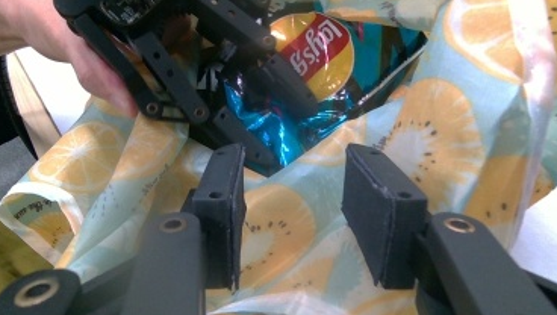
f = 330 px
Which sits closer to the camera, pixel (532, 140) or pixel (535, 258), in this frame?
pixel (532, 140)
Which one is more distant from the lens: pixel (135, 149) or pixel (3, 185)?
pixel (3, 185)
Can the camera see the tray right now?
Nope
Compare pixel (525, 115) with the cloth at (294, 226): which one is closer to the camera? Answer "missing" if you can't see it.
pixel (525, 115)
